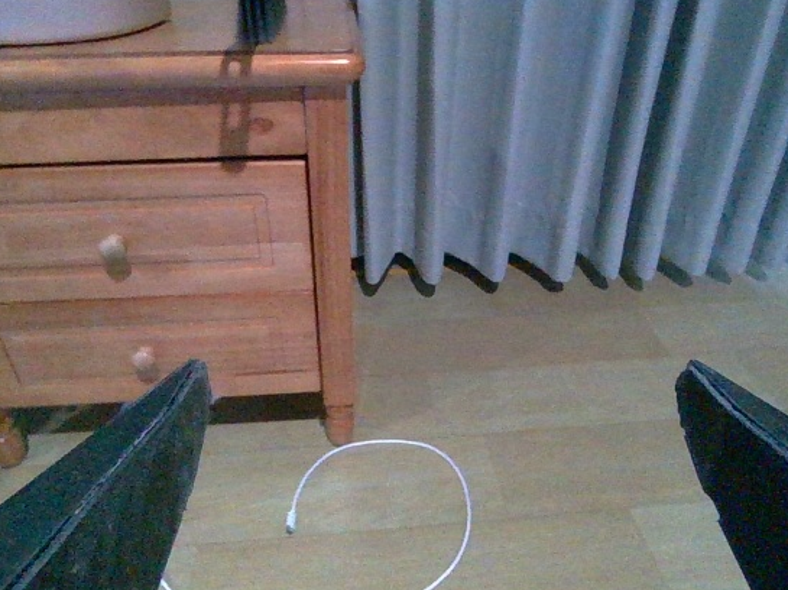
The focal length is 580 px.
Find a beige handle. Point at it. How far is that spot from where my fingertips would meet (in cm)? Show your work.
Where the fingertips would meet: at (437, 382), depth ≈ 10.0 cm
Beige handle: at (113, 252), depth ≈ 54.8 cm
Forward = object depth − fingertip depth = 54.8 − 10.0 = 44.8 cm
Right of the fingertips ≈ -27.4 cm
Down from the fingertips ≈ -2.3 cm
Straight-line distance = √(forward² + right² + down²) = √(44.8² + (-27.4)² + (-2.3)²) = 52.6 cm
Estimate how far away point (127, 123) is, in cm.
52.0
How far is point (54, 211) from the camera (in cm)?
54.8
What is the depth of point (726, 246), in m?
1.059
